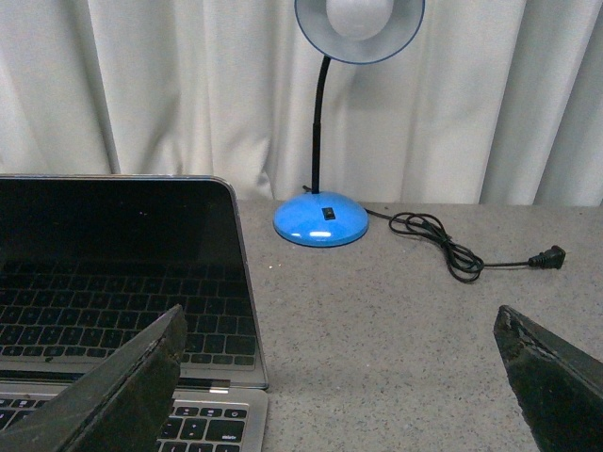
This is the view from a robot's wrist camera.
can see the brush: no
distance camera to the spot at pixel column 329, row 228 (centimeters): 53.7
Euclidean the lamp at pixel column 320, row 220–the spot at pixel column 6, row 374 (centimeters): 38.8
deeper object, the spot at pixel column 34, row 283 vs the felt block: not in view
